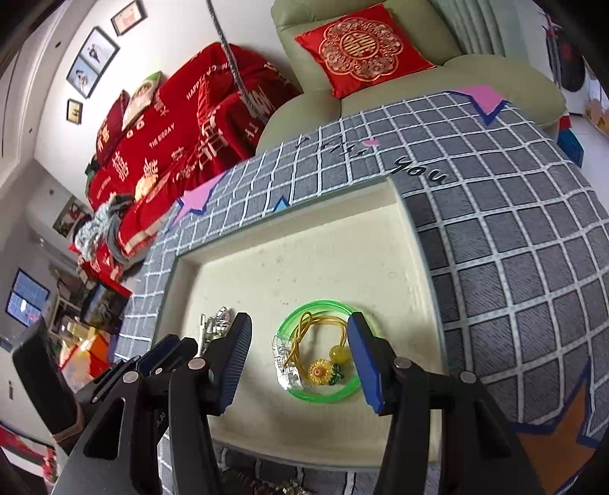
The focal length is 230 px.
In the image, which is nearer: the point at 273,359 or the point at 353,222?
the point at 273,359

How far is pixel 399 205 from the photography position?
0.18 m

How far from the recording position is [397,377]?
0.228 ft

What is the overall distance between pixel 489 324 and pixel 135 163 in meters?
2.17

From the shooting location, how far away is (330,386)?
0.478ft

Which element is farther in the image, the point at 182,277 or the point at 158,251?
the point at 158,251

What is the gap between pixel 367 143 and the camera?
0.892 ft

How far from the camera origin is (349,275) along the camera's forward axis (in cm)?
19.0

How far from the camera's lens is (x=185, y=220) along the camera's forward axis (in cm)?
43.5

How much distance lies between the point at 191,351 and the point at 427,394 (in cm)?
17.7

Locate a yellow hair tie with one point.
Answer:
(305, 339)

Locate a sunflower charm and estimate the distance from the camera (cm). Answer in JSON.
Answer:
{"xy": [321, 372], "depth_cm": 14.7}

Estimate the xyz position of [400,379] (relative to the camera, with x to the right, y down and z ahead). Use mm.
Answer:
(35, 41, 67)

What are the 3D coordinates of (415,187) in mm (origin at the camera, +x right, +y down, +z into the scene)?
(115, -72, 201)

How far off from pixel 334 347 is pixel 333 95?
0.87 meters

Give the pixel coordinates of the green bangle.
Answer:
(324, 352)

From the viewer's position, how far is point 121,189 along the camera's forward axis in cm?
169.2

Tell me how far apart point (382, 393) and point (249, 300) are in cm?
18.2

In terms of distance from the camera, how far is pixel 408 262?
0.552 feet

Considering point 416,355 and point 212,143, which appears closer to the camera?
point 416,355
